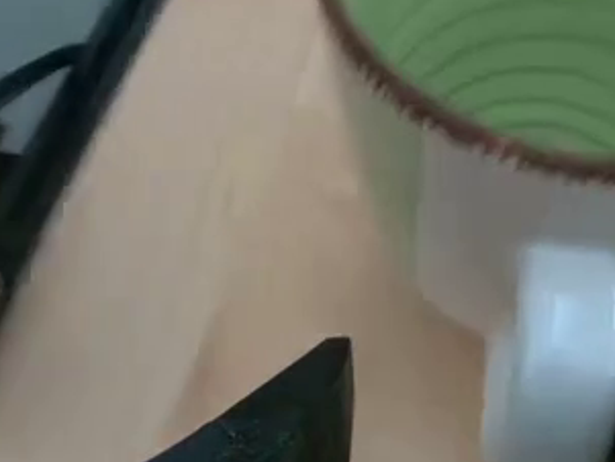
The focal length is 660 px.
Query: Is the point at [511, 162] nearer to the camera than the point at [21, 187], or the other way round?
A) the point at [511, 162]
B) the point at [21, 187]
Result: A) the point at [511, 162]
Query: Say how much deeper the point at [166, 11] sits than the white handle seen at [556, 366].
A) 17 centimetres
B) 9 centimetres
C) 60 centimetres
D) 32 centimetres
Result: A) 17 centimetres
Query: What distance is the point at [264, 440] from the camera at?
A) 10 centimetres
B) 7 centimetres
C) 14 centimetres
D) 5 centimetres
Result: B) 7 centimetres
Query: How far away from the viewer does the point at [321, 393] sit?
A) 8 centimetres
B) 16 centimetres
C) 2 centimetres
D) 4 centimetres
Result: A) 8 centimetres
